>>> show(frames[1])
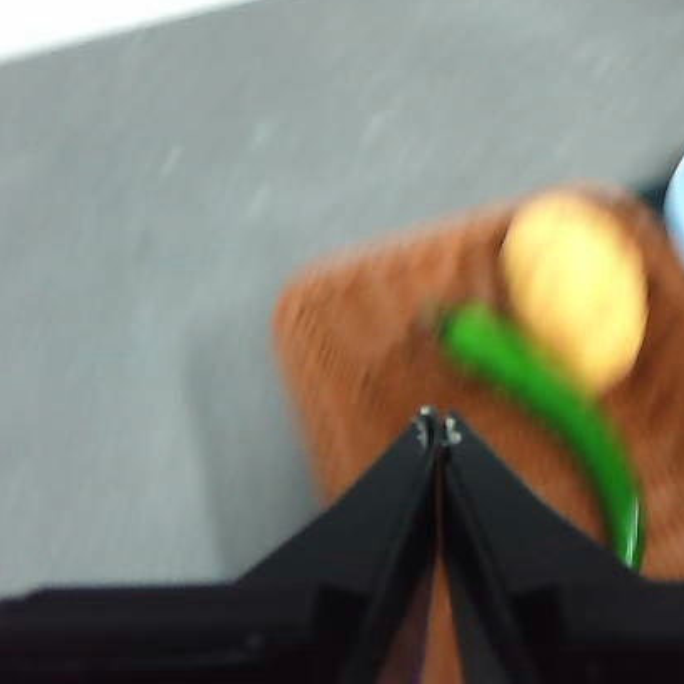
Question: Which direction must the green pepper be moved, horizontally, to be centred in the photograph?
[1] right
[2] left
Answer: [2] left

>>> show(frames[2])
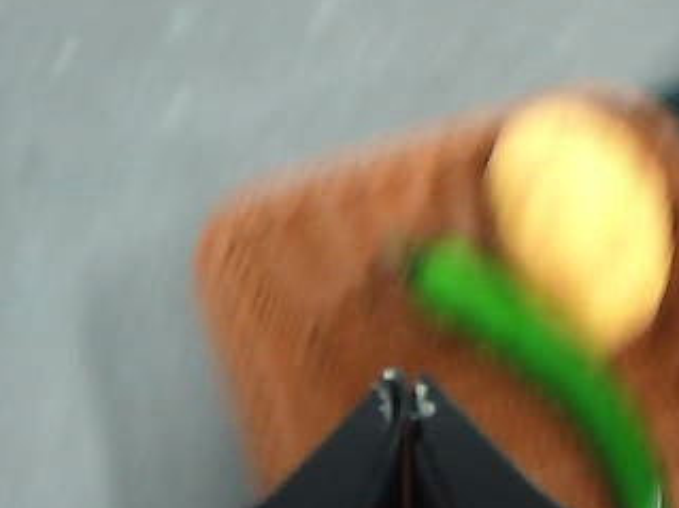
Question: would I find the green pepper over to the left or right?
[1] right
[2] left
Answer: [1] right

